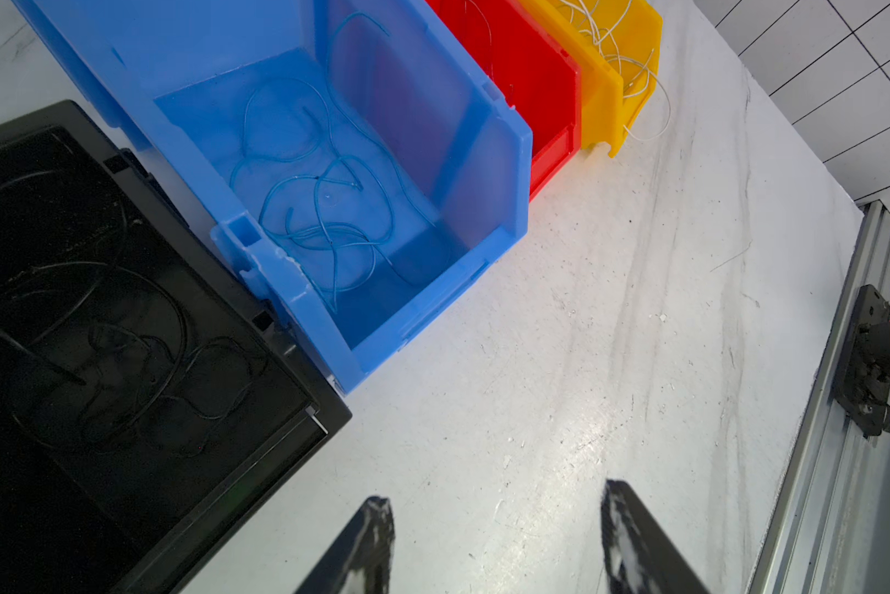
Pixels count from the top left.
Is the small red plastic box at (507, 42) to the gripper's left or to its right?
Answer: Right.
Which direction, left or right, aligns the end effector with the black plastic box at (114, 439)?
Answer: Left.
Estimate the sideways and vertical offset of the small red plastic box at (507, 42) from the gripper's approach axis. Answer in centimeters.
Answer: 2.6 cm to the right; 12.5 cm up.
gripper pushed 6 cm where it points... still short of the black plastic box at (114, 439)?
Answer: Yes.
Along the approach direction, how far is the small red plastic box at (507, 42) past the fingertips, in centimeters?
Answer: 29.3 cm.
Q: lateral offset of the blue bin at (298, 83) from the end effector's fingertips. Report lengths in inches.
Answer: 5.3 in to the left.
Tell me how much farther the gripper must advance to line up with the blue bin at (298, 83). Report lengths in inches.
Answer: 10.0 in.
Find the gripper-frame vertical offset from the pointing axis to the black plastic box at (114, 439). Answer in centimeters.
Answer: 5.7 cm down.
